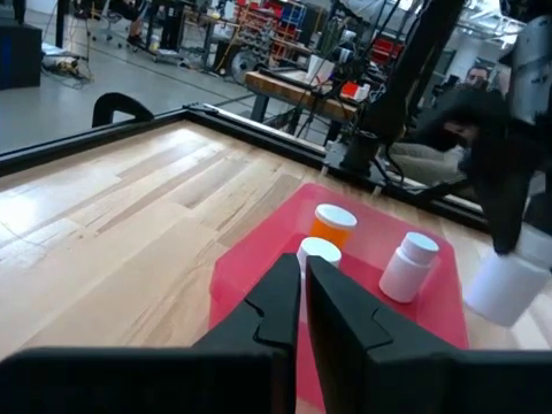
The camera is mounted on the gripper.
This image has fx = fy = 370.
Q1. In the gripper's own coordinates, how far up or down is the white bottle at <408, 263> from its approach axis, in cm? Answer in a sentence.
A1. The up/down offset of the white bottle at <408, 263> from the tool axis, in the gripper frame, is 12.8 cm down.

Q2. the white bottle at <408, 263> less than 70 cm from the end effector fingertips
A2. Yep.

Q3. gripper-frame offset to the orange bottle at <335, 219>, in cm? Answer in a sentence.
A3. Move the gripper 5.4 cm right, 8.5 cm down and 26.4 cm forward.

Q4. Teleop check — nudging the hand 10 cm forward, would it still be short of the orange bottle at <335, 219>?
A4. Yep.

